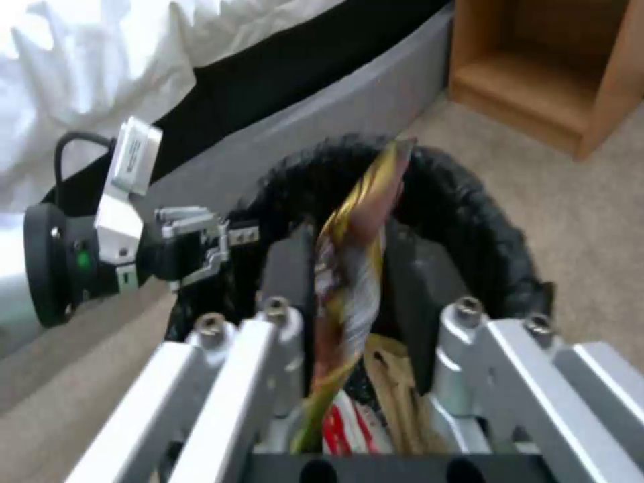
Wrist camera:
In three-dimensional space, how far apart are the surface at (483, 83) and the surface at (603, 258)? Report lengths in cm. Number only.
48.2
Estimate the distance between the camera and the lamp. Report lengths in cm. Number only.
not in this picture
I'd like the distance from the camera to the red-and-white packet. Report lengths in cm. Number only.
38.2
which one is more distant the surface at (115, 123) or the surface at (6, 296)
surface at (115, 123)
